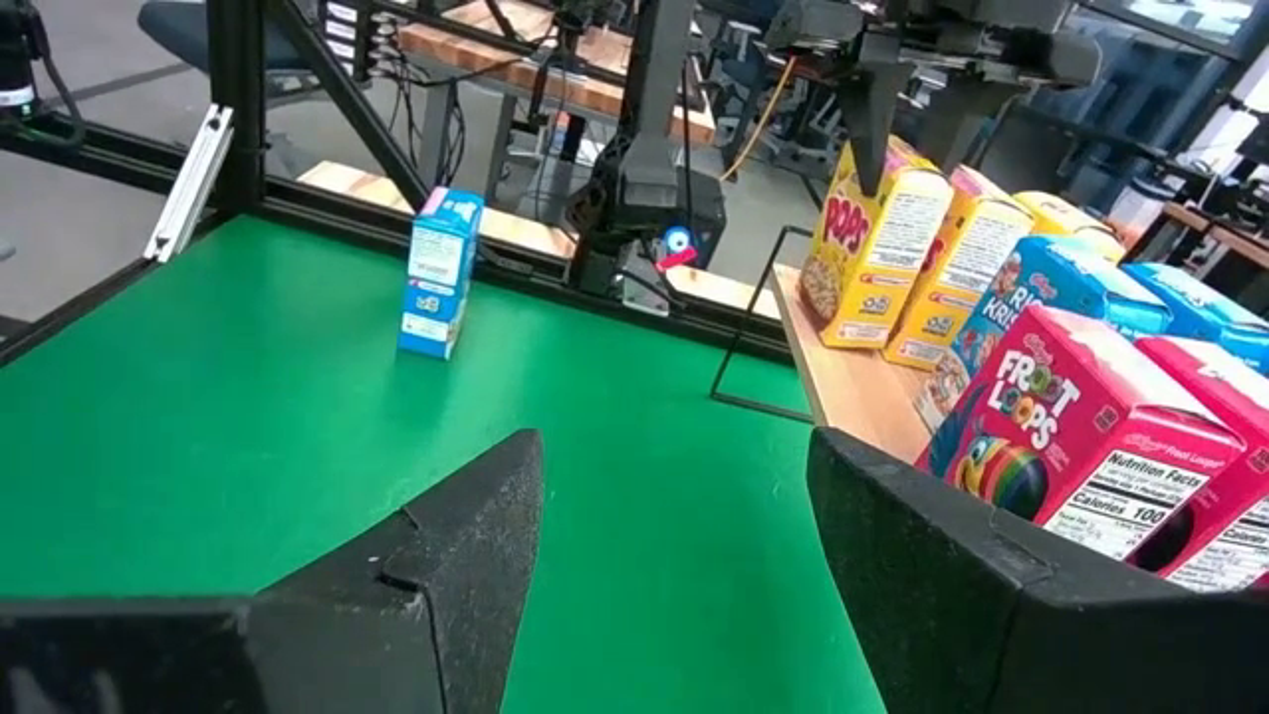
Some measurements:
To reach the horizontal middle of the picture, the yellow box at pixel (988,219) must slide left.
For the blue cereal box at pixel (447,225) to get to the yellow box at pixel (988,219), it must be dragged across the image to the right.
